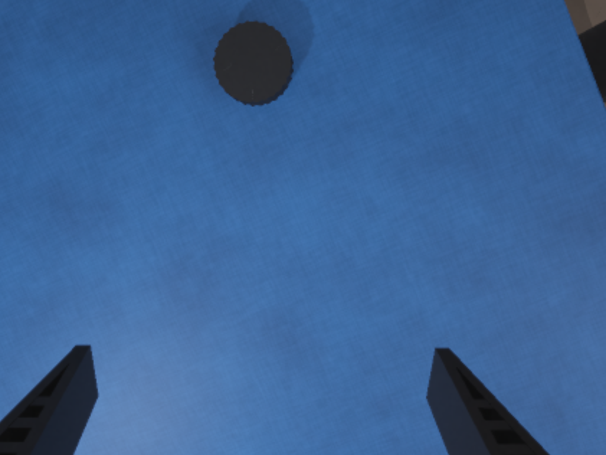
Prompt: What's the depth of pixel (x=357, y=43) in this frame (cm)? A rough figure will do. Spell it out.
Response: Thirty-four centimetres.

Prompt: Please tell me the depth of the cap at (x=254, y=64) as seen from the camera. Report lengths in cm. A rough figure will do. Spell it out.
Response: Thirty-two centimetres.

Prompt: Not the pixel distance, the real one: how far is pixel (x=269, y=267) from pixel (x=55, y=164) (cm)? A rough figure will do. Spell it out.
Response: Seventeen centimetres.

Prompt: Give me the range from the camera to pixel (x=144, y=64). Report lengths in cm. A rough figure will do. Spell it out.
Response: Thirty-four centimetres.

Prompt: How much distance separates the camera from pixel (x=55, y=164) (cm)? A rough figure will do. Spell it out.
Response: Thirty-five centimetres.

